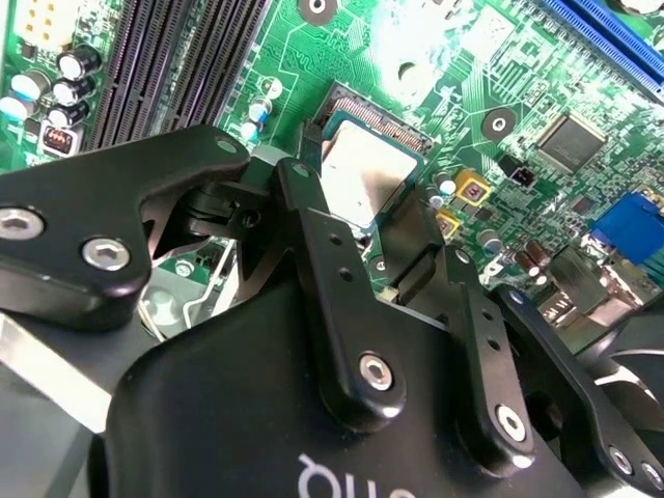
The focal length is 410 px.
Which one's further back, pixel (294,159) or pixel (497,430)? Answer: pixel (294,159)
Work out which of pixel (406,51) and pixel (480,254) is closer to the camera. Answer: pixel (406,51)
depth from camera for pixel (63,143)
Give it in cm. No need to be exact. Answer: 14 cm
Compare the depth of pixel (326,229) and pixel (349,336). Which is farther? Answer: pixel (326,229)
